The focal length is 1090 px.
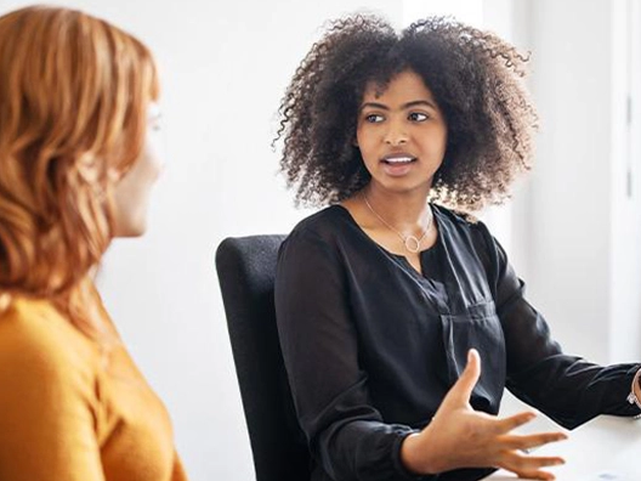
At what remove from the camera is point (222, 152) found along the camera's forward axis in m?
2.16

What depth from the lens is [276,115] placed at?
2278 mm

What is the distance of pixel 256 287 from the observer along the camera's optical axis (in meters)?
1.63

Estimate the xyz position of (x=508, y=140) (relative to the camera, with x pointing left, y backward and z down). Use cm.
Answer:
(-34, -198, -18)

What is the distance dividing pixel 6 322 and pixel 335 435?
0.66 m

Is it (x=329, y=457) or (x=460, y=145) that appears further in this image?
(x=460, y=145)

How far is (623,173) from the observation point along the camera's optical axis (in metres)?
3.36

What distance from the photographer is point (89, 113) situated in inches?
39.3

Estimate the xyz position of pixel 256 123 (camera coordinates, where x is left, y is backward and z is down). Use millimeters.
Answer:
(132, -2263, -243)

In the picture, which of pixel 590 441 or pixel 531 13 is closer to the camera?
pixel 590 441

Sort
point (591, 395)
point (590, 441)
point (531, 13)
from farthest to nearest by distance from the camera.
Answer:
point (531, 13) > point (591, 395) > point (590, 441)

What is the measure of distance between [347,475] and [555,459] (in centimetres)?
37

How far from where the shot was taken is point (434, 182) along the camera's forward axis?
202cm

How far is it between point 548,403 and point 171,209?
0.77 metres

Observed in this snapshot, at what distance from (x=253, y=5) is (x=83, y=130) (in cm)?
131

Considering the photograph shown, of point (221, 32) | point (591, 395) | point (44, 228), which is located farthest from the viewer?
point (221, 32)

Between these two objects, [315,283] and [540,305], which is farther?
[540,305]

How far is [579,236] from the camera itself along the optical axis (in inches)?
131

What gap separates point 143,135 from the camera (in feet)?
3.52

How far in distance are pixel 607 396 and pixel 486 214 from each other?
1.48 meters

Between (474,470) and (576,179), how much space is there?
1854 millimetres

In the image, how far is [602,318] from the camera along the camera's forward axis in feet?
10.8

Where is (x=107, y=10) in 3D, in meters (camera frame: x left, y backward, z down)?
(0.36, -1.86, -0.39)
